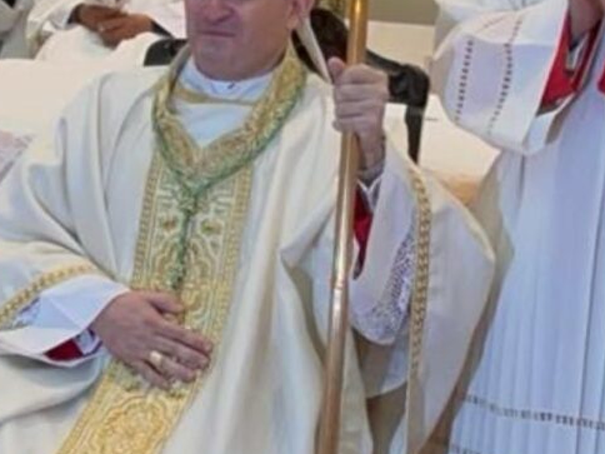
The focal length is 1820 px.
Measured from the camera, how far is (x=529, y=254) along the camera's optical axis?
2.72 meters

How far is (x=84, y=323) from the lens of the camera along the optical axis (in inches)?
104

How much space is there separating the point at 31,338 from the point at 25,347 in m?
0.02

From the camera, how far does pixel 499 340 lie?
2753 mm

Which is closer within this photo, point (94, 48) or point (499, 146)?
point (499, 146)

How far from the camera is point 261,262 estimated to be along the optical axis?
8.87 feet

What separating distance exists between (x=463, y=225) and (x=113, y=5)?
8.21 ft

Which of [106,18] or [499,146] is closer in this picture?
[499,146]

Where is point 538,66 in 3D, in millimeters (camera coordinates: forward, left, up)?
(2629, -336, 229)

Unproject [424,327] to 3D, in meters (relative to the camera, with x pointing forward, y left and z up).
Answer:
(2.64, -0.18, -0.14)

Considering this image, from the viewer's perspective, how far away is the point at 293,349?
8.74 feet

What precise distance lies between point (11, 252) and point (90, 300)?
188mm

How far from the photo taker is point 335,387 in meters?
2.46

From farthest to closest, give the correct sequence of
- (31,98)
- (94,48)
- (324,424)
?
1. (94,48)
2. (31,98)
3. (324,424)

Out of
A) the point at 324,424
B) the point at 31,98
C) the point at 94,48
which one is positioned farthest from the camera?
the point at 94,48

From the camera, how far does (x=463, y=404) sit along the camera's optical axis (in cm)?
281

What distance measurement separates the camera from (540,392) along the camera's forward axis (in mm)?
2704

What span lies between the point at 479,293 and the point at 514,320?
2.9 inches

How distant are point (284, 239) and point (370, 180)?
0.20m

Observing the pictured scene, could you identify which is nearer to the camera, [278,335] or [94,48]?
[278,335]

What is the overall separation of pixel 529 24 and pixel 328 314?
513mm

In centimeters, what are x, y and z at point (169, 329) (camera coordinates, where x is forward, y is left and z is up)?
(264, 19, -15)

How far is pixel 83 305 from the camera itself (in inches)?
105
